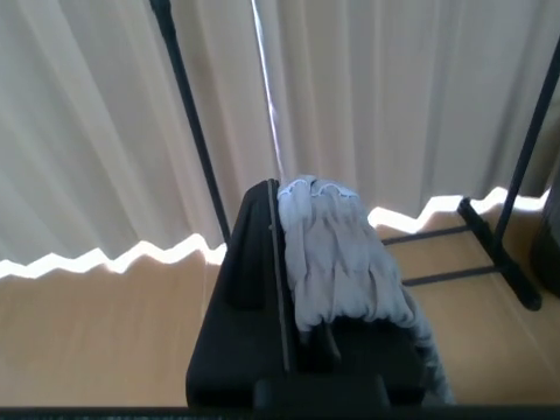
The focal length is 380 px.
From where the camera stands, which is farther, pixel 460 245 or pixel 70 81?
pixel 460 245

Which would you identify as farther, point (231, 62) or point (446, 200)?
point (446, 200)

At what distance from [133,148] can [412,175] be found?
80.0cm

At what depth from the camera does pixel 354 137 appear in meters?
1.044

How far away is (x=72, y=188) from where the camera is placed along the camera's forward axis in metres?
1.093

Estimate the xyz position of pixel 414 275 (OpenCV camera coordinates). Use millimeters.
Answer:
(386, 190, 1131)

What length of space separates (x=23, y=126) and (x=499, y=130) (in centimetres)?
128.3

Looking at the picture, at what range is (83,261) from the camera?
131.1 centimetres

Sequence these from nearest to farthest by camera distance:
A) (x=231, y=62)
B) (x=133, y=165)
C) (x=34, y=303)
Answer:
(x=231, y=62)
(x=133, y=165)
(x=34, y=303)

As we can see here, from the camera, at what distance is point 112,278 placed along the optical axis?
4.162ft

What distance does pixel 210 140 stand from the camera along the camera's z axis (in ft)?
3.434

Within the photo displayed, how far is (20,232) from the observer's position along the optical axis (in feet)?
3.962

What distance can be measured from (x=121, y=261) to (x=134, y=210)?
232 mm

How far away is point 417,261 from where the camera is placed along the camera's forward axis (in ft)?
3.821

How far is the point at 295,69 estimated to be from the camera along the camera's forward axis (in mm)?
928

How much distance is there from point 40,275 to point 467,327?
137.8 cm

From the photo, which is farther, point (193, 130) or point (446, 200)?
point (446, 200)

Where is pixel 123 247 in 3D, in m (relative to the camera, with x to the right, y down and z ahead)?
(-0.543, 0.130, 1.287)

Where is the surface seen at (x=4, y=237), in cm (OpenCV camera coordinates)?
(-92.7, 9.2, 121.6)

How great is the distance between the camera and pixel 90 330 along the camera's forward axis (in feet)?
3.710

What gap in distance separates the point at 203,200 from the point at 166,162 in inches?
6.11

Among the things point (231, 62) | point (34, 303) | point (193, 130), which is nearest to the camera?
point (193, 130)

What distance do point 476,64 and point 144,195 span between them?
0.964 metres
